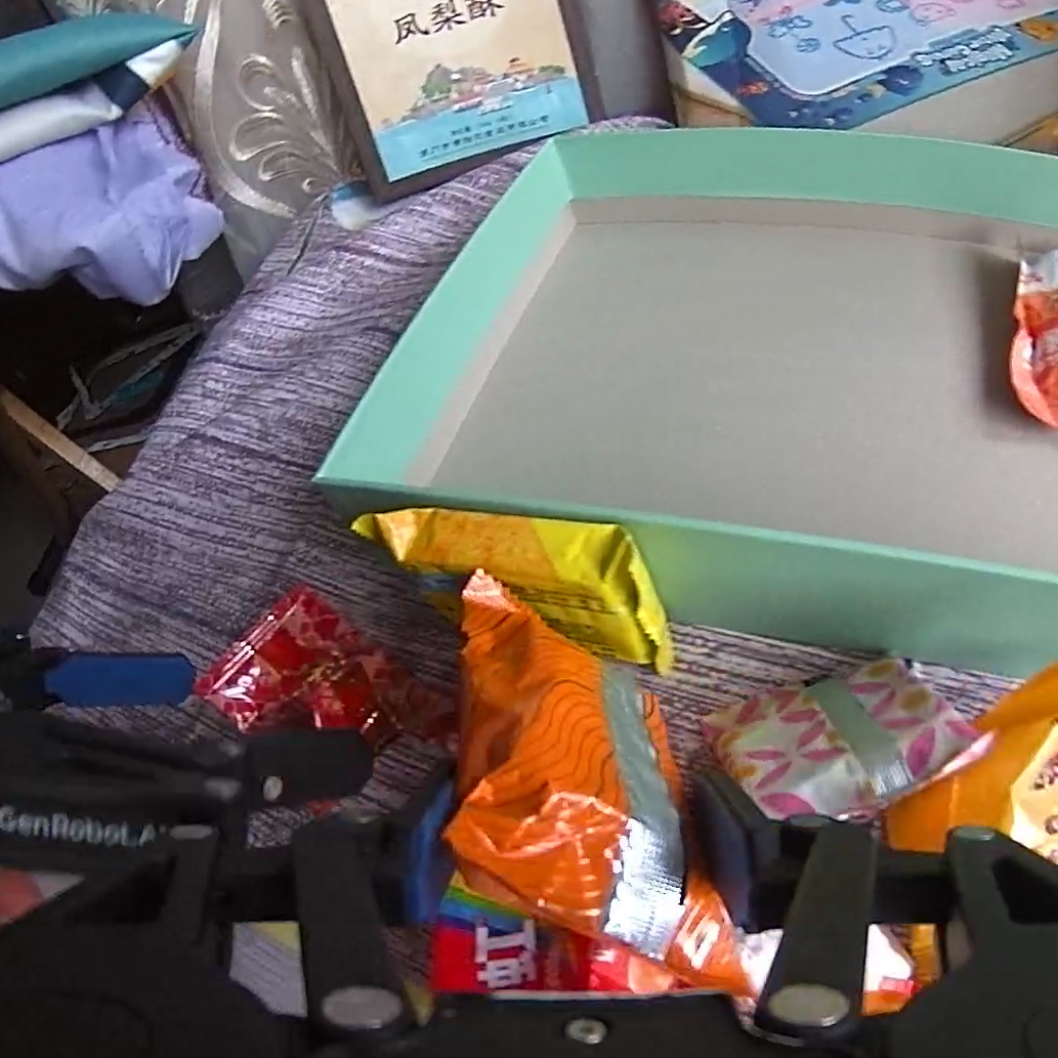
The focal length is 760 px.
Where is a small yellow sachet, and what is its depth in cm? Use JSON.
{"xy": [579, 574], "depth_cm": 19.6}
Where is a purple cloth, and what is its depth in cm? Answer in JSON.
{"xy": [112, 208], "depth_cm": 28.9}
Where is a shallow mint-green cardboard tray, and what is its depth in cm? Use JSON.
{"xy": [749, 578], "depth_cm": 20.8}
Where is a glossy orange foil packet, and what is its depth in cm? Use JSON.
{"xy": [566, 822], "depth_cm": 11.5}
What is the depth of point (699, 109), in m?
0.409
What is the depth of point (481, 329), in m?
0.320
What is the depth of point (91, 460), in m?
0.632
